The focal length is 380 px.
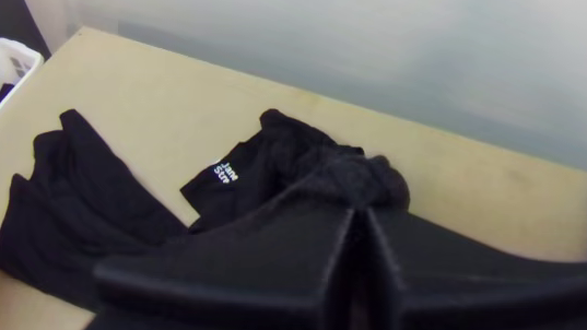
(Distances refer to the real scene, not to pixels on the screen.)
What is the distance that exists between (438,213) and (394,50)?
0.906 feet

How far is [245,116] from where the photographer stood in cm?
51.9

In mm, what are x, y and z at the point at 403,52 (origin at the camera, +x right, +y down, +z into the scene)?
(168, -171, 540)

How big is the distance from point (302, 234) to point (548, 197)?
1.443 ft

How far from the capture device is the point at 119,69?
2.026 feet

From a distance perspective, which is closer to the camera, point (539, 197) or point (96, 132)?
point (539, 197)

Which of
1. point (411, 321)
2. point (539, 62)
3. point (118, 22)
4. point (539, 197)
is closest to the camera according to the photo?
point (411, 321)

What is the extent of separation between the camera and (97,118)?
0.55 meters

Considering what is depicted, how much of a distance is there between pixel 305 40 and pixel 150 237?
0.41 m

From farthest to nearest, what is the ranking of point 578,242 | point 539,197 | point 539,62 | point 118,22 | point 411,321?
point 118,22 → point 539,62 → point 539,197 → point 578,242 → point 411,321

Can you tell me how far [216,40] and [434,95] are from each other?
0.45m

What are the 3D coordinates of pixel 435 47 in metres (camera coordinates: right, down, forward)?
(0.207, -0.171, 0.503)

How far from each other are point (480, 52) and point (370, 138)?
20.8 centimetres

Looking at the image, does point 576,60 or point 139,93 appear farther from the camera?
point 139,93

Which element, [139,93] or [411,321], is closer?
[411,321]

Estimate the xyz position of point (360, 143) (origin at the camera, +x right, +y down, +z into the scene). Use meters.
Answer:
(0.084, -0.027, 0.470)

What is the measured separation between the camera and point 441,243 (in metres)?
0.06

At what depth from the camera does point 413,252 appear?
5.7 cm

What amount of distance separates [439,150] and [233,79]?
0.32 metres

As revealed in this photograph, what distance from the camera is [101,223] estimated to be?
43.1 centimetres

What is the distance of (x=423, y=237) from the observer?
6.5 cm

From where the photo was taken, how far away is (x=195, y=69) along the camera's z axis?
1.929 feet

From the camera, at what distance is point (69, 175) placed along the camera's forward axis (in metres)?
0.48
